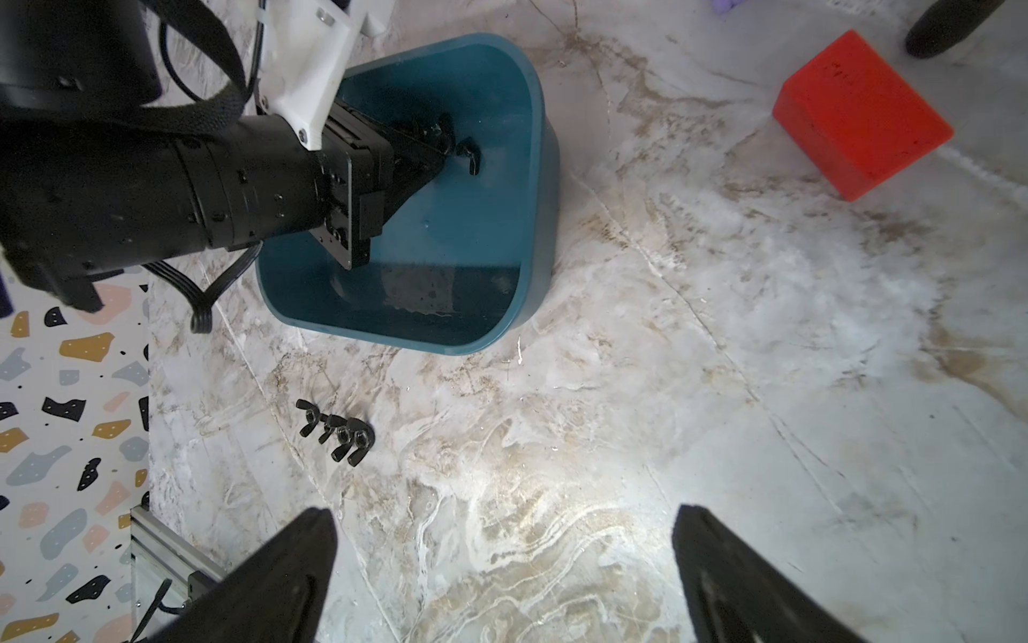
What's the biggest dimension of the red block? [cm] Just the number.
5.6
